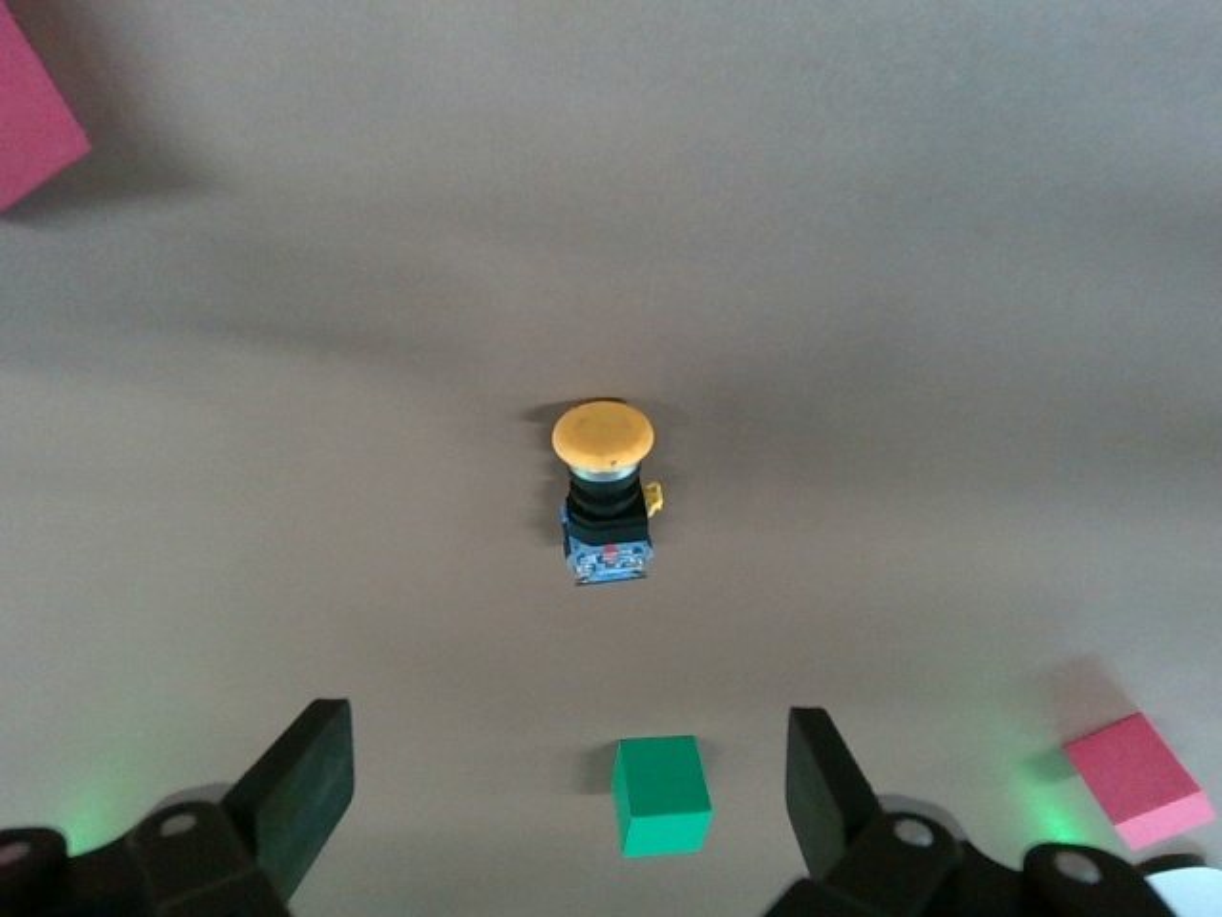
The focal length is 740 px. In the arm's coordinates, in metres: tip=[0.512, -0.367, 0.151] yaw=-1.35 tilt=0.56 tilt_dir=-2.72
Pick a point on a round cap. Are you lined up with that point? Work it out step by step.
Round cap: at (600, 434)
Where the gripper would land: (535, 389)
Gap right in the picture: about 0.023 m
Gap up in the picture: about -0.009 m
Picture right, in the arm's axes = (cos(yaw), sin(yaw)) = (cos(-1.35), sin(-1.35)) = (0.219, -0.976)
Picture up, in the arm's axes = (-sin(yaw), cos(yaw)) = (0.976, 0.219)
Move = gap right * picture right + gap up * picture up = 0.023 * (0.219, -0.976) + (-0.009) * (0.976, 0.219) = (-0.004, -0.024) m
Goal = tip + move = (0.512, -0.367) + (-0.004, -0.024) = (0.508, -0.391) m
Length of the move = sqrt((-0.004)^2 + (-0.024)^2) = 0.024 m
Lined up (within 0.02 m)? 0.024 >= 0.02, so no
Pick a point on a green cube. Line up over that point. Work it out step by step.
Green cube: at (663, 807)
Where the gripper would land: (535, 389)
Gap right in the picture: about 0.048 m
Gap up in the picture: about -0.264 m
Picture right, in the arm's axes = (cos(yaw), sin(yaw)) = (cos(-1.35), sin(-1.35)) = (0.219, -0.976)
Picture up, in the arm's axes = (-sin(yaw), cos(yaw)) = (0.976, 0.219)
Move = gap right * picture right + gap up * picture up = 0.048 * (0.219, -0.976) + (-0.264) * (0.976, 0.219) = (-0.247, -0.105) m
Goal = tip + move = (0.512, -0.367) + (-0.247, -0.105) = (0.265, -0.472) m
Length of the move = sqrt((-0.247)^2 + (-0.105)^2) = 0.268 m
Lined up already (within 0.02 m)? 0.268 >= 0.02, so no
